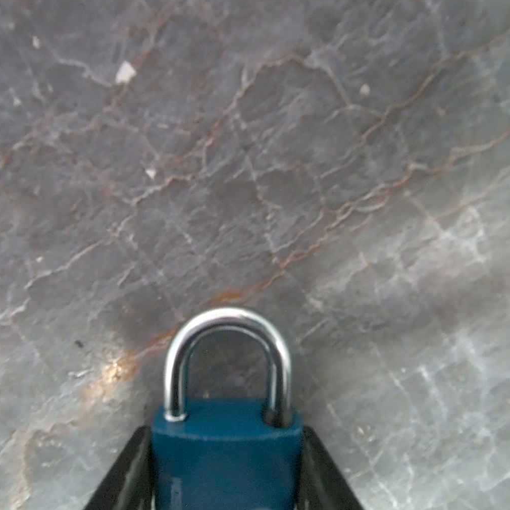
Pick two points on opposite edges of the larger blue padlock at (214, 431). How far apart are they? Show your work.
Actual span ≈ 3.6 cm
Opposite edges: (151, 431), (302, 431)
Apparent span = 302 - 151 = 151 px
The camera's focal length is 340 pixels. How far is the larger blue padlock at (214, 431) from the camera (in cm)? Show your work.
Depth = focal length · actual span / apparent span = 340 · 3.6 / 151 = 8.1 cm
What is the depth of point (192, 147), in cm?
7.9
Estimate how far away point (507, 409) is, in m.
0.10
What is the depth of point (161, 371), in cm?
9.2
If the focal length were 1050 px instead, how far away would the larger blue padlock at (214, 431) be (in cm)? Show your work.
Depth = focal length · actual span / apparent span = 1050 · 3.6 / 151 = 25.0 cm
